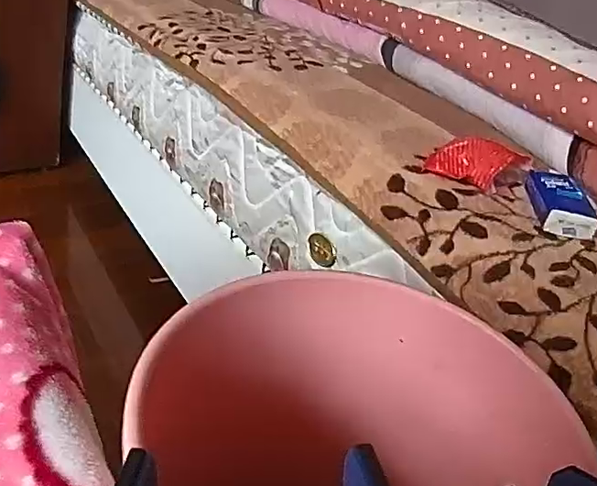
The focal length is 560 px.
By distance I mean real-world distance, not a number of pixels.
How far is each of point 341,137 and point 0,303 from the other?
400mm

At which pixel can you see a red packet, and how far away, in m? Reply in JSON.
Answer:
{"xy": [470, 156], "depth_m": 0.513}

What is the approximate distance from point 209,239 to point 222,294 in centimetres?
55.5

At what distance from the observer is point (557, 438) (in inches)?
10.30

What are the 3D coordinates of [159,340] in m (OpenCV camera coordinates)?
(-0.059, 0.041, 0.234)

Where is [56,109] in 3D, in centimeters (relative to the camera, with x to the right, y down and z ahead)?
(-58.7, -34.4, 128.0)

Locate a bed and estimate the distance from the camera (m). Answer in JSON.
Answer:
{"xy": [351, 138], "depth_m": 0.580}

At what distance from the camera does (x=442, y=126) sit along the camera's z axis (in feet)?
2.116

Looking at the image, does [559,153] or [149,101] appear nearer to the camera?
[559,153]

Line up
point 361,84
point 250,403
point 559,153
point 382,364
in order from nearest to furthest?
point 250,403 < point 382,364 < point 559,153 < point 361,84

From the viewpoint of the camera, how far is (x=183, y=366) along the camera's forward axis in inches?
9.83

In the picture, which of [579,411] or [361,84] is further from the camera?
[361,84]

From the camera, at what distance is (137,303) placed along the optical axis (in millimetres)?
1037

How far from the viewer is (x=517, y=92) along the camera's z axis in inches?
24.51

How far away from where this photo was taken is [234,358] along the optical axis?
0.933 ft

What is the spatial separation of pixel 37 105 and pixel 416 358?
1223 millimetres

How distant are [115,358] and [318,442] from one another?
2.147 ft

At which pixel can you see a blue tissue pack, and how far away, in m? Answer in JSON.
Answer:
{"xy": [561, 204], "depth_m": 0.472}

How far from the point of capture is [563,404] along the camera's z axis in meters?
0.267

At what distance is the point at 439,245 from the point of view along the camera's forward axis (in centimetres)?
46.7
